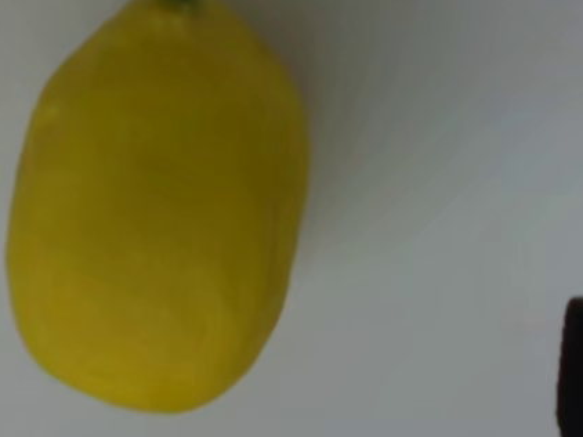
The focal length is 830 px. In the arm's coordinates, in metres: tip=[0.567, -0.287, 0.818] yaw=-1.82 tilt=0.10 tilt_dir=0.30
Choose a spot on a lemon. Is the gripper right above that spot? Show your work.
Lemon: at (156, 208)
Going straight down, the gripper lands at: (267, 255)
Gap right in the image ≈ -0.019 m
Gap up in the image ≈ 0.011 m
Image right, in the arm's axes = (cos(yaw), sin(yaw)) = (cos(-1.82), sin(-1.82)) = (-0.247, -0.969)
Image up, in the arm's axes = (-sin(yaw), cos(yaw)) = (0.969, -0.247)
Move = gap right · image right + gap up · image up = -0.019 · (-0.247, -0.969) + 0.011 · (0.969, -0.247) = (0.015, 0.016) m
Target = tip + move = (0.567, -0.287) + (0.015, 0.016) = (0.582, -0.271) m
Distance to move = √(0.015² + 0.016²) = 0.022 m
Lined up (within 0.02 m)? 0.022 ≥ 0.02, so no
